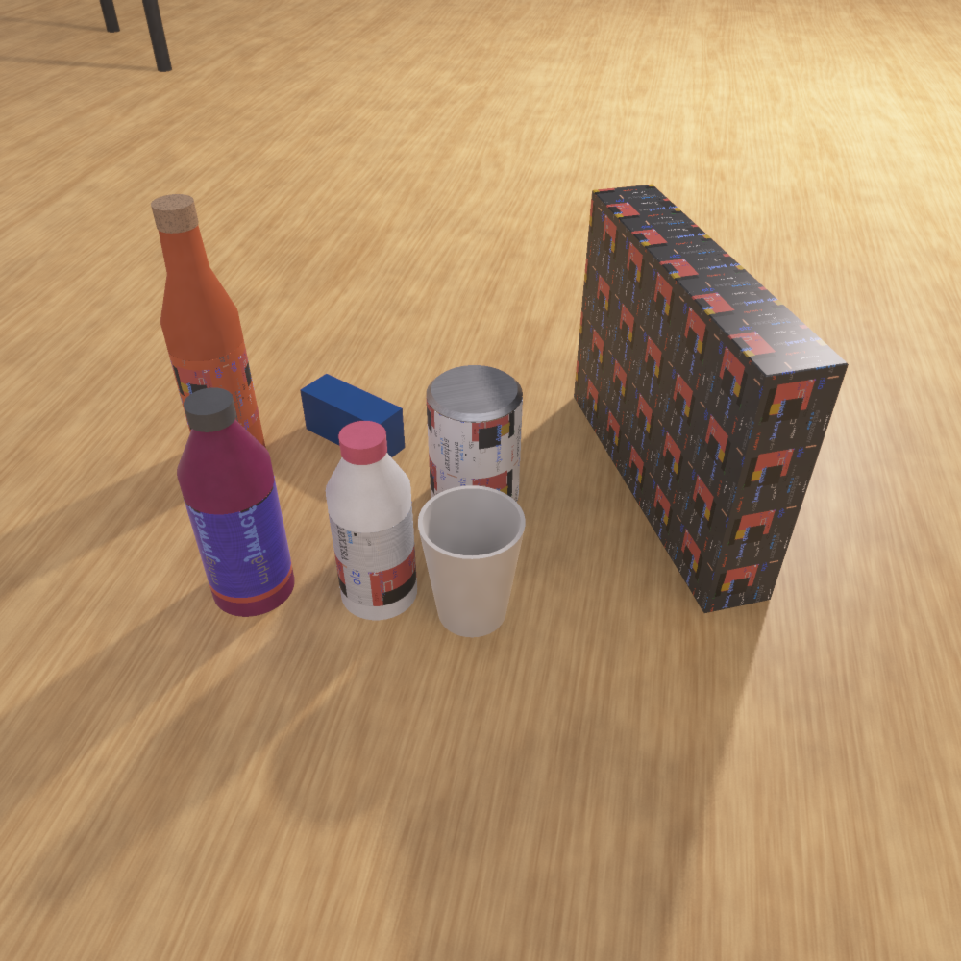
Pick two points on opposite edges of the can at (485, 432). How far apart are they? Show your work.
Physical size ≈ 7.0 cm
Opposite edges: (428, 430), (520, 434)
Apparent size = √((520 - 428)² + (434 - 430)²) = 92 px
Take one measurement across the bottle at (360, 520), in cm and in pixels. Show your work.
Physical size ≈ 5.5 cm
Opposite edges: (330, 523), (412, 517)
Apparent size = √((412 - 330)² + (523 - 517)²) = 82 px
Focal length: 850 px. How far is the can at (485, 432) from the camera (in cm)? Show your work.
Depth = focal length · physical size / apparent size = 850 · 7.0 / 92 = 64.7 cm
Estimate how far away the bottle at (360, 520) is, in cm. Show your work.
Depth = focal length · physical size / apparent size = 850 · 5.5 / 82 = 57.0 cm
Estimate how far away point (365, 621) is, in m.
0.615
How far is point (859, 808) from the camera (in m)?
0.506
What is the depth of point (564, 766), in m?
0.527
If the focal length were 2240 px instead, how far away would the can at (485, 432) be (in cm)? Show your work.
Depth = focal length · physical size / apparent size = 2240 · 7.0 / 92 = 170.4 cm
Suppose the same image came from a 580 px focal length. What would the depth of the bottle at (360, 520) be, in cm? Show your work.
Depth = focal length · physical size / apparent size = 580 · 5.5 / 82 = 38.9 cm
